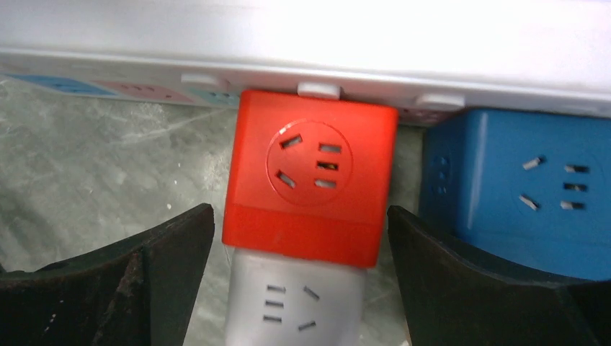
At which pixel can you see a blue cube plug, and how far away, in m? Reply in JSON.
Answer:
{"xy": [525, 188], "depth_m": 0.108}

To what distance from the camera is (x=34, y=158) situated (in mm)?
191

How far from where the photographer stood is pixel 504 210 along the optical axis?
109mm

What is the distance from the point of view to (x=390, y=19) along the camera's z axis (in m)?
0.093

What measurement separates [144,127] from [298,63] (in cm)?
12.9

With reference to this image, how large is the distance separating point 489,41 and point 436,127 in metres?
0.059

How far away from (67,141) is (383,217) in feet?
0.632

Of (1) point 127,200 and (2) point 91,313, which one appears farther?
(1) point 127,200

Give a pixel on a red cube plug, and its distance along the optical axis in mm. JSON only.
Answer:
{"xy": [310, 176], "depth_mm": 112}

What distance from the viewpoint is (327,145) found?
11.3cm

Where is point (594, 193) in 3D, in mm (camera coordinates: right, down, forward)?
(98, 8, 107)

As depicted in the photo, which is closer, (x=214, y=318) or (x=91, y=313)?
(x=91, y=313)

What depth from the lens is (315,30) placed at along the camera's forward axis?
9.4 cm

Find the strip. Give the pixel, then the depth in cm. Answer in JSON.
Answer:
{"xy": [302, 42], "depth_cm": 9.5}

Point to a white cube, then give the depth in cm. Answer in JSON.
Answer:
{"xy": [288, 303], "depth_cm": 12.6}

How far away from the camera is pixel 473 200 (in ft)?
0.361

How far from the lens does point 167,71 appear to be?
10.5cm

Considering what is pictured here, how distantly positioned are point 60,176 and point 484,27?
233 millimetres

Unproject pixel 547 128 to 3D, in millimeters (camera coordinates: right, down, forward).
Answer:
(82, -15, 107)

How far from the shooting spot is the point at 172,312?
0.106 meters

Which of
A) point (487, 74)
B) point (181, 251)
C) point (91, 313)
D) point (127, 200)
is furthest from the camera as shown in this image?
point (127, 200)
